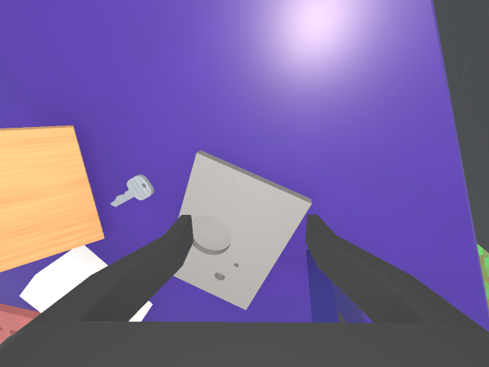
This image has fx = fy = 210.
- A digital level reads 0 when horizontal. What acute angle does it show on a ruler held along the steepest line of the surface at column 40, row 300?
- ~0 deg
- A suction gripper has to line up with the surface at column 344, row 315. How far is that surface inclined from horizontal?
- ~90 deg
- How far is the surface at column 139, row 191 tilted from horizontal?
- ~0 deg
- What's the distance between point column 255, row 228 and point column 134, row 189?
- ~4.3 inches
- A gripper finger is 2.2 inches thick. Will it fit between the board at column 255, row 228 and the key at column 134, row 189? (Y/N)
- N
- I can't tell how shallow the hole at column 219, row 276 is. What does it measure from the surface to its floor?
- ~0.2 inches
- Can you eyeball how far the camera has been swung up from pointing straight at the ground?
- ~26 deg
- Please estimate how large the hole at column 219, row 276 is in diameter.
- ~0.4 inches
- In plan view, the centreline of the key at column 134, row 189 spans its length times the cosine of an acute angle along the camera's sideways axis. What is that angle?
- ~30 deg
